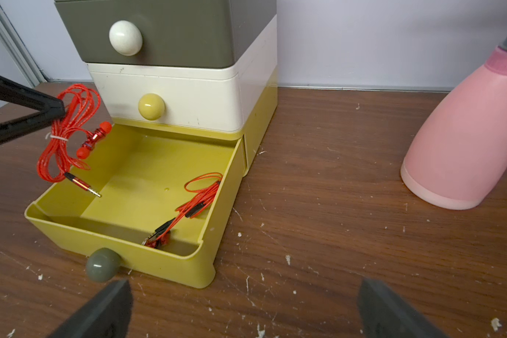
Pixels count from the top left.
> Up or down from the gripper's aim in the wrist cam: how far to the yellow knob located at <151, 104>? Answer in inches. Digits only. Positive means up.
+0.4
> Would the yellow knob located at <151, 104> remain out ahead of the end effector after it moves 20 in forward? Yes or no?
no
> Does the TCP fall short of the pink spray bottle located at <464, 142> after 4 in along its heading? Yes or no?
yes
> Check: the pink spray bottle located at <464, 142> lies to the left of the end effector? Yes or no?
no
> In the left-right direction, how far is the grey knob located at <104, 260> from the fingers? Answer in inches. Digits only. Positive means right.
-4.9
